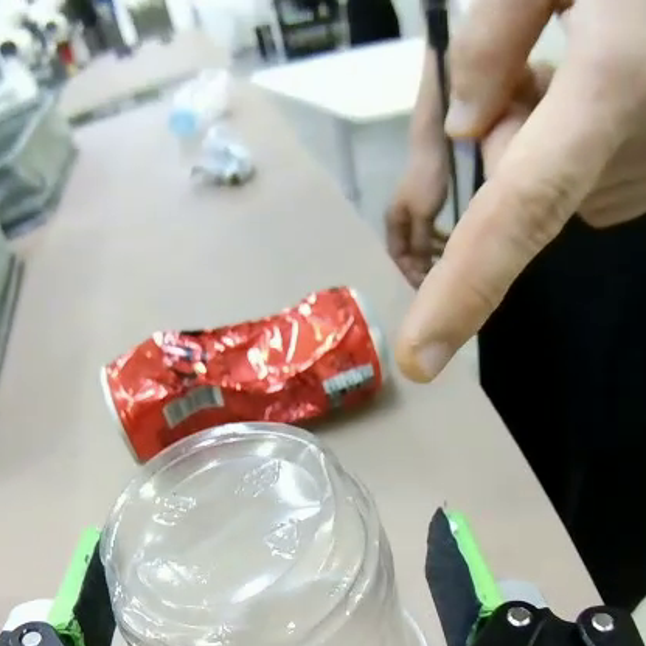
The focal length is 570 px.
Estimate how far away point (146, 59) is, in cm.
193.2
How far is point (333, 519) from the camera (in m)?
0.121
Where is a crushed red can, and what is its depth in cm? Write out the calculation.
Pixel: (302, 364)
Edges: (109, 407), (384, 337)
Apparent size = sqrt((384 - 109)^2 + (407 - 337)^2) = 284 px
Physical size: about 12.4 cm
Depth = focal length * physical size / apparent size = 570 * 12.4 / 284 = 24.9 cm
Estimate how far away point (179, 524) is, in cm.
13.0
